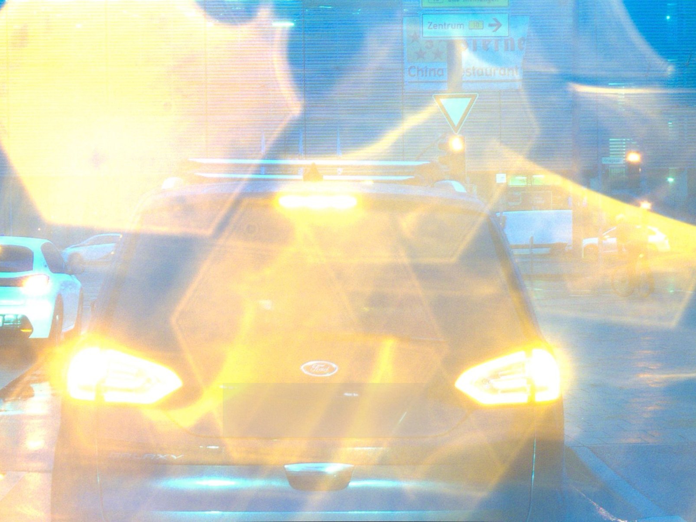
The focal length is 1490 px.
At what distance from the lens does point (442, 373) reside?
468 centimetres

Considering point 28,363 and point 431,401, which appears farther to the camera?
point 28,363

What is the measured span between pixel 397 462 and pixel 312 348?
0.45 meters

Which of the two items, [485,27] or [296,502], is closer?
[296,502]

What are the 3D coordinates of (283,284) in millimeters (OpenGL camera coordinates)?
(-206, -75, -4777)

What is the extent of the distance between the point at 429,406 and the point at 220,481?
0.70 metres

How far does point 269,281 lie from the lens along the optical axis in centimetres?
478

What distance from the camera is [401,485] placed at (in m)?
4.69

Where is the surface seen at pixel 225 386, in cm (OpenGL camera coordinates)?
(-39, -40, -474)

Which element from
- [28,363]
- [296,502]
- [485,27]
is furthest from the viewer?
[485,27]

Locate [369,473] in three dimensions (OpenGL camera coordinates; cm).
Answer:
(7, -66, -469)

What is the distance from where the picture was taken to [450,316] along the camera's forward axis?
4764mm

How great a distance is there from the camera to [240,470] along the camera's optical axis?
15.3ft

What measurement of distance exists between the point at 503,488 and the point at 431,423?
0.30 m

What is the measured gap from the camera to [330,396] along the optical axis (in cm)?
471

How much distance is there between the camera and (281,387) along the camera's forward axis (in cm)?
473

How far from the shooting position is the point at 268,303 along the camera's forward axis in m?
4.72

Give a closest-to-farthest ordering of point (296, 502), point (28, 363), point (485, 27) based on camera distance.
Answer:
point (296, 502)
point (28, 363)
point (485, 27)

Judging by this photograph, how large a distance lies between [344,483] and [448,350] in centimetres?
53

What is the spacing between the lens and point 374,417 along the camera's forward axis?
4743 mm

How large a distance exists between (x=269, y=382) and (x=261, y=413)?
0.34ft

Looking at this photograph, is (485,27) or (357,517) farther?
(485,27)

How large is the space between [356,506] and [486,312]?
0.73 metres
